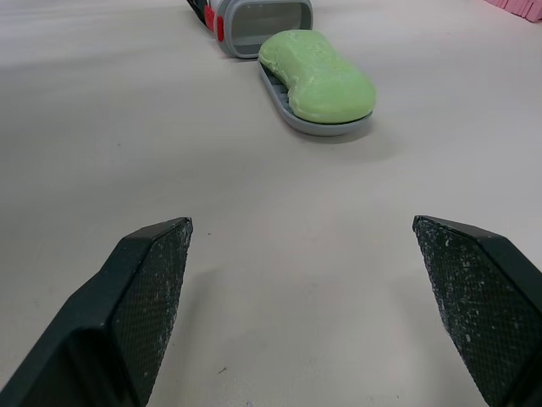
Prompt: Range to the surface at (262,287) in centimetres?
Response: 12.2 centimetres

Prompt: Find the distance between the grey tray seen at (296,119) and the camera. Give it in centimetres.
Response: 19.3 centimetres

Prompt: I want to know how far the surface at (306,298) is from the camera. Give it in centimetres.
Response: 12.0 centimetres

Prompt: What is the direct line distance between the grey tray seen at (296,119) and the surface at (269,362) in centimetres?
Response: 13.5 centimetres

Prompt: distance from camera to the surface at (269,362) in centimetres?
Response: 10.4 centimetres

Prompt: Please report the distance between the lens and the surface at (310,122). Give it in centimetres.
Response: 19.1 centimetres

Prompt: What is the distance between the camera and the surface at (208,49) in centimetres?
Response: 27.9 centimetres

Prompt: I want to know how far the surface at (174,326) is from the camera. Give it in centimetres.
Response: 11.2 centimetres

